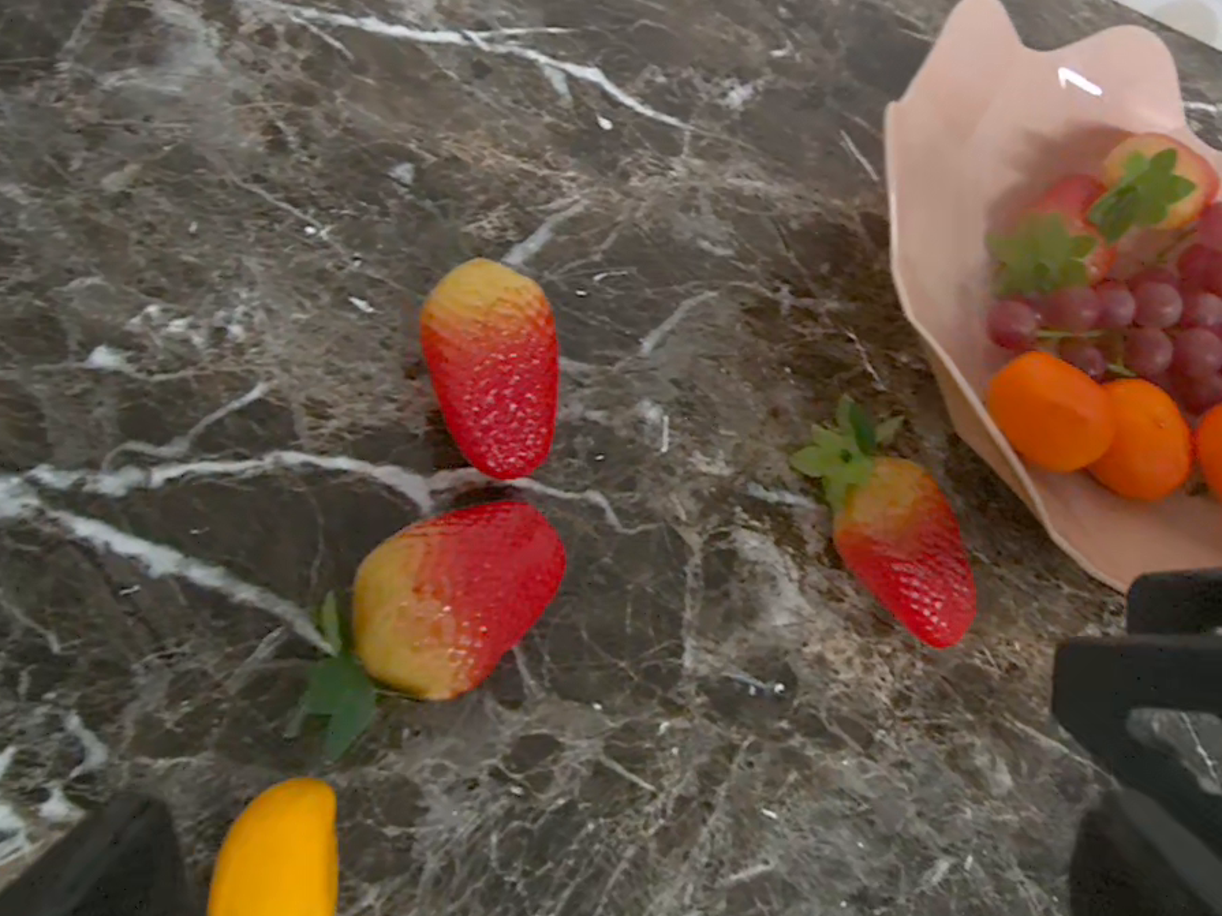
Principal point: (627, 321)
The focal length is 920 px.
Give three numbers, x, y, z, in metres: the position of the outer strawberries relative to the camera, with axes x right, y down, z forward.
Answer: (-0.036, 0.011, 0.258)
